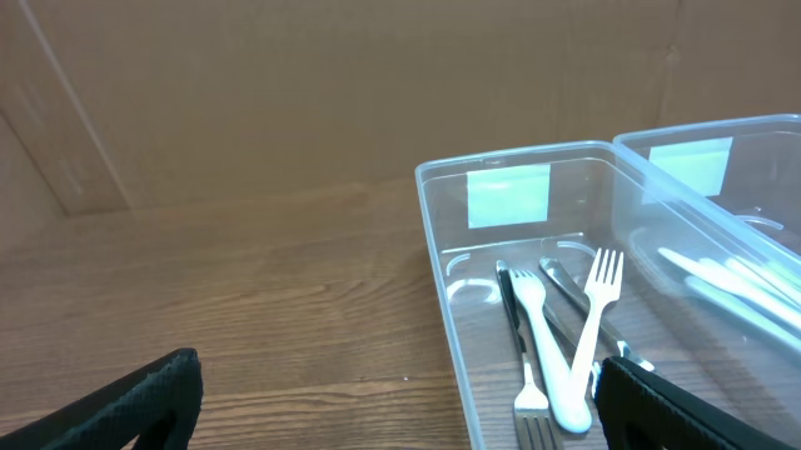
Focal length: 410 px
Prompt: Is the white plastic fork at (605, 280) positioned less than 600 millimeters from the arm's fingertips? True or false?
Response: true

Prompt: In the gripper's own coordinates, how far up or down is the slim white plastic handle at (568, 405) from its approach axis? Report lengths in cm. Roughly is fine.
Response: 14 centimeters down

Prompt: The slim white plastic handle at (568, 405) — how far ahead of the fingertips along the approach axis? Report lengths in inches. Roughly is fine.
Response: ~4 inches

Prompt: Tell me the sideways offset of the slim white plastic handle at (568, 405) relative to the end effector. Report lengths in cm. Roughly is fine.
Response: 11 centimeters right

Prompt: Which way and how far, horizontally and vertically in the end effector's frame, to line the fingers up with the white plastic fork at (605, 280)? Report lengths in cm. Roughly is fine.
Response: 18 centimeters right and 13 centimeters down

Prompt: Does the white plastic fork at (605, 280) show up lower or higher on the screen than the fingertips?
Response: higher

